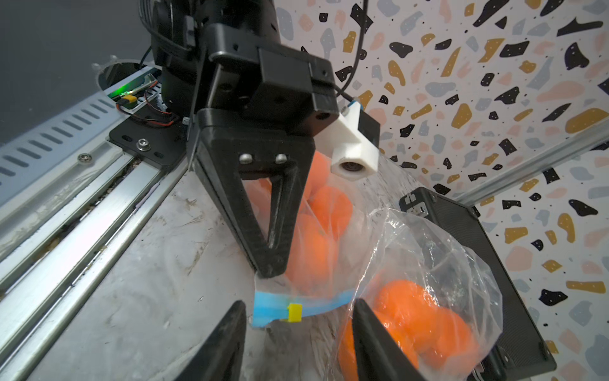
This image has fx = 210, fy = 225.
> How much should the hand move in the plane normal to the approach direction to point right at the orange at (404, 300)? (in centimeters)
right: 11.4 / down: 11.9
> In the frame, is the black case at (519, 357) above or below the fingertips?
below
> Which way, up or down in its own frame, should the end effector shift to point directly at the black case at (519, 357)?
down
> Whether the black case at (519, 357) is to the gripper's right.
yes
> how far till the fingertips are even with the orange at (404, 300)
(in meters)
0.097
